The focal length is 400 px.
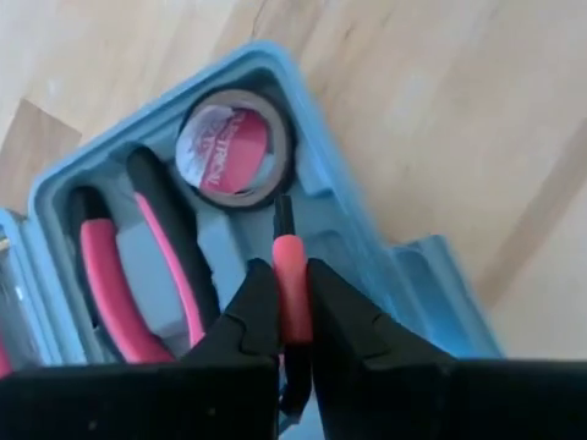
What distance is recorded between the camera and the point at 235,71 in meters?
0.136

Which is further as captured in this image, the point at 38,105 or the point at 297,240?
the point at 38,105

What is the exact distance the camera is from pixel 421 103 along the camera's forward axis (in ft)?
0.484

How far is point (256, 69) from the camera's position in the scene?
0.135 m

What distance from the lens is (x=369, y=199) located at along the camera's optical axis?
15.0 centimetres

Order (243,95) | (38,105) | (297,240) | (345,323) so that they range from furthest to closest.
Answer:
(38,105)
(243,95)
(297,240)
(345,323)

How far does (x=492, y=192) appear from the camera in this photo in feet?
0.465

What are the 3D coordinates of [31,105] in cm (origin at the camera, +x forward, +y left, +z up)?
(18.6, 13.2, 5.7)

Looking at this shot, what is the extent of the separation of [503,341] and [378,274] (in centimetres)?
5.3

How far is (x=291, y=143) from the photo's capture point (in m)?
0.135

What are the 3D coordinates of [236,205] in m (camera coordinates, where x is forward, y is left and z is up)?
(0.135, 0.020, 0.005)

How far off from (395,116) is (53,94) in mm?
160

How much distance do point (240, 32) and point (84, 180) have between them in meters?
0.088

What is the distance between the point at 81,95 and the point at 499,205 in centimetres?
18.3

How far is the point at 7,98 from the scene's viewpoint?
0.189 m

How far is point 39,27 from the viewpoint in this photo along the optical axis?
0.186m

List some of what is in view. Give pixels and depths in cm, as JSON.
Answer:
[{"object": "tape roll", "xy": [229, 146], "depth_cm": 13.6}]

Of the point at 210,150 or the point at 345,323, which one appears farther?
the point at 210,150
